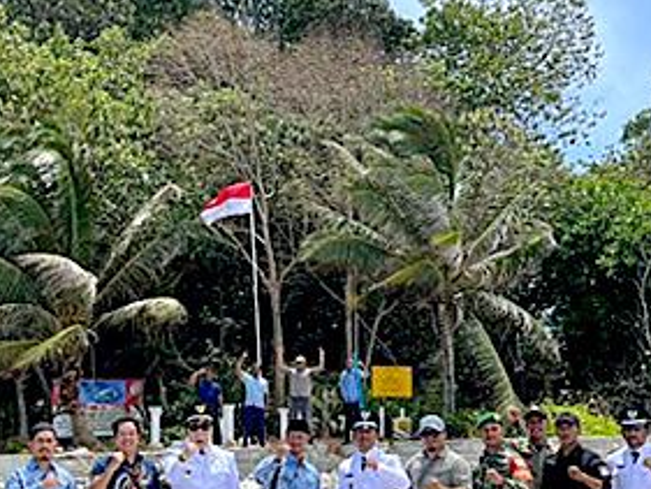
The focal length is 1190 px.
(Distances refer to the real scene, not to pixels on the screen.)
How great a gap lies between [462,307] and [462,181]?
75.7 inches

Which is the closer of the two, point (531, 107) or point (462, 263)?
point (462, 263)

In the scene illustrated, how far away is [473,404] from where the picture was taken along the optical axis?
65.0 ft

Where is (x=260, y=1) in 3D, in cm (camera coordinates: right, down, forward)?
(-178, -665, 3282)

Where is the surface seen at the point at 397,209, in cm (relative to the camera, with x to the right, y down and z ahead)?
(102, -49, 1707)

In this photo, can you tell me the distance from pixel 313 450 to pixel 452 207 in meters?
4.21

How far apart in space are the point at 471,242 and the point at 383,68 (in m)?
5.52

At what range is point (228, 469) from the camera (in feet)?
26.8

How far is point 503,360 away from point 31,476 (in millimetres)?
14453

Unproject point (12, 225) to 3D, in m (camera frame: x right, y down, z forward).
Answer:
(-4.56, -0.27, 17.33)

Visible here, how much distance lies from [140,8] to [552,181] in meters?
14.5

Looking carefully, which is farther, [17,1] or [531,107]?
[17,1]

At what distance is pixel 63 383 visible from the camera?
17.2 metres

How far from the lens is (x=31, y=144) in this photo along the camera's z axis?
18.3 meters

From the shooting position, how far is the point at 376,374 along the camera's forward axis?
1775cm

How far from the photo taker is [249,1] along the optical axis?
32.8 meters

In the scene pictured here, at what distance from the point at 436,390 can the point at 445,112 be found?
202 inches

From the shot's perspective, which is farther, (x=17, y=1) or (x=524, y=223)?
(x=17, y=1)

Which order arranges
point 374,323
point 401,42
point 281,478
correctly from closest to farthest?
point 281,478 → point 374,323 → point 401,42

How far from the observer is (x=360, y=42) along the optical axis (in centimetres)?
2471

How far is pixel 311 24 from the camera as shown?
1174 inches

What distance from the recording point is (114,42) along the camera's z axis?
24157mm

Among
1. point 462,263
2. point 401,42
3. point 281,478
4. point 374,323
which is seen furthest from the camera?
point 401,42
